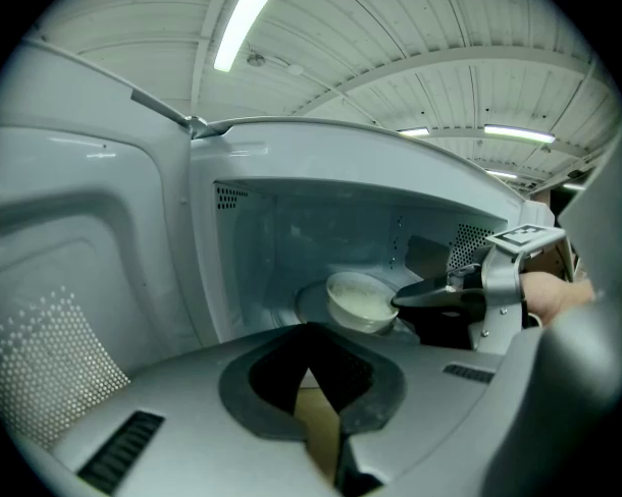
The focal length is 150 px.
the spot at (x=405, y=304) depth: 15.2 cm
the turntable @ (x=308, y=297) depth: 27.1 cm
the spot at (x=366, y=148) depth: 8.3 cm
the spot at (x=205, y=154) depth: 7.5 cm
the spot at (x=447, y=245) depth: 20.1 cm
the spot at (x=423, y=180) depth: 9.0 cm
